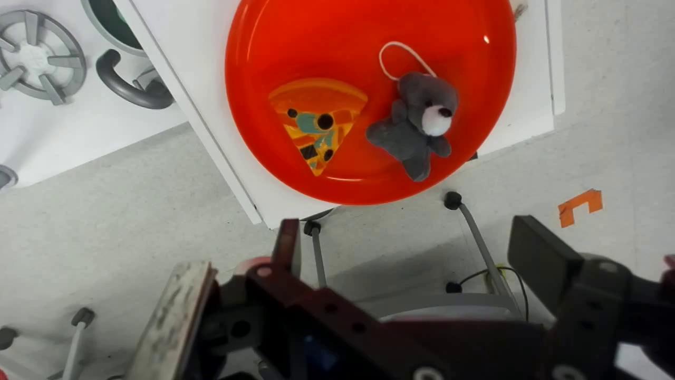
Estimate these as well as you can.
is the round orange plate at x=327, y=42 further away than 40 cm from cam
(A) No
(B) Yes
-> A
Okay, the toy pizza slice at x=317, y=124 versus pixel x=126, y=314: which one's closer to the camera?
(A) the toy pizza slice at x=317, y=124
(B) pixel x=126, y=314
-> A
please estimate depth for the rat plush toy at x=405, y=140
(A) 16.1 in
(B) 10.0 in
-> B
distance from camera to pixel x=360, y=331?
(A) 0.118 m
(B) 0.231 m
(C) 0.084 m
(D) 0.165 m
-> C
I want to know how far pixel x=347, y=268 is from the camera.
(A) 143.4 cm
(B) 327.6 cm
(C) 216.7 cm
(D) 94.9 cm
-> A
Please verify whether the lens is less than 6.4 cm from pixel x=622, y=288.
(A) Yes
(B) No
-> B
